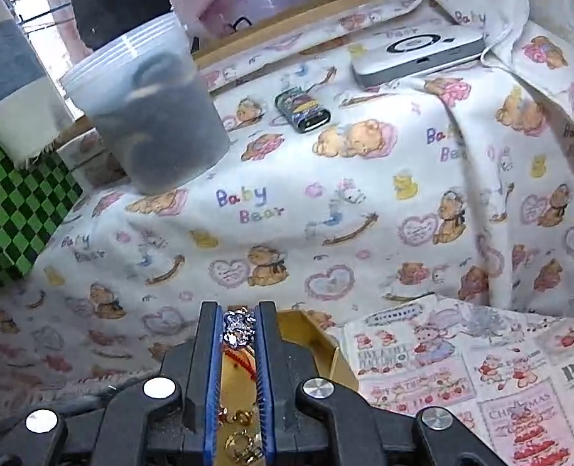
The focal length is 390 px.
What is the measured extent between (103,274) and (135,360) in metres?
0.102

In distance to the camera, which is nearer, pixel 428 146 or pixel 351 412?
pixel 351 412

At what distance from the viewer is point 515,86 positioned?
7.53 inches

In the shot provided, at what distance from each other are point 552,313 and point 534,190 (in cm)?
13.9

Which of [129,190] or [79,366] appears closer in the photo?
[129,190]

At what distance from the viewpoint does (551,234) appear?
0.258m

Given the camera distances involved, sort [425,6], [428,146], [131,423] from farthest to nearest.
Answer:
[425,6], [428,146], [131,423]

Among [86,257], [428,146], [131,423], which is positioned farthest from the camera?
[86,257]

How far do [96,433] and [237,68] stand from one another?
0.290 metres

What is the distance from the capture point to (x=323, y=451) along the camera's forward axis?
0.068 meters

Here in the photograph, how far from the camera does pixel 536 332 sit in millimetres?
226

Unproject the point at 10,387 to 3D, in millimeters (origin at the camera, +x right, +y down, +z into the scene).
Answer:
(-329, 197, 355)

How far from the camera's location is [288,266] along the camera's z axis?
264mm

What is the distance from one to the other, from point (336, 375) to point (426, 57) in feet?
0.666

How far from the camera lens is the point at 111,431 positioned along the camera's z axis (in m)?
0.062

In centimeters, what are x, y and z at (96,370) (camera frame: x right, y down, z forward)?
(-18.3, 13.9, 32.9)

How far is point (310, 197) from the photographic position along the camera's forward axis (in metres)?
0.225

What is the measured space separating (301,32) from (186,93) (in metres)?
0.130

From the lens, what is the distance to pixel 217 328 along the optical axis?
10.6cm

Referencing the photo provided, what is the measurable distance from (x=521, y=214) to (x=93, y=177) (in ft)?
1.210

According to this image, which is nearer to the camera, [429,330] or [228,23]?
[429,330]

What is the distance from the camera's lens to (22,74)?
23.2cm

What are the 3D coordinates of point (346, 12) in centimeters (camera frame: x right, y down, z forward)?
(5.6, -18.6, 29.0)
